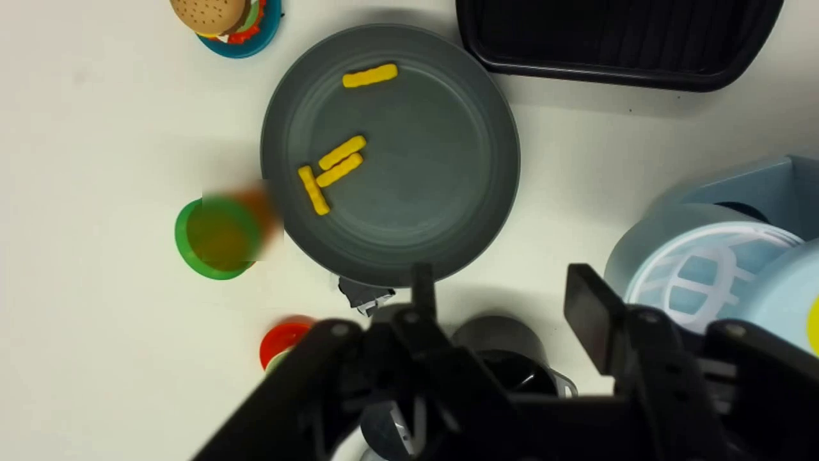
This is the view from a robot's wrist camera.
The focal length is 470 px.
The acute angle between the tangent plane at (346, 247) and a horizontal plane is 30°.
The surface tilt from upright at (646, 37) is 87°.
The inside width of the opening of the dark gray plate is 24.0 centimeters.
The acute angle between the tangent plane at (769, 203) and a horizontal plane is 6°.
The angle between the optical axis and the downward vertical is 19°.
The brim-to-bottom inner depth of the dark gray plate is 2.4 centimeters.
